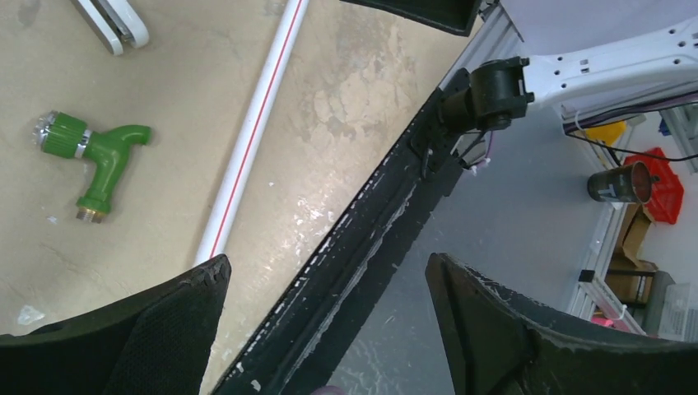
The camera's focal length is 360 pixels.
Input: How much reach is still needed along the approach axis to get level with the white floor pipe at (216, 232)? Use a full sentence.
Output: The along-axis distance from the fingertips to the white floor pipe at (216, 232) works out to 143 millimetres.
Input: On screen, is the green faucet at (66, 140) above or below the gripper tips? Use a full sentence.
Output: In the image, the green faucet at (66, 140) is above the gripper tips.
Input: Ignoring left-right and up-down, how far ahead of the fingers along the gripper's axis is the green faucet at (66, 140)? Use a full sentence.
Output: The approach depth from the fingertips to the green faucet at (66, 140) is about 162 millimetres.
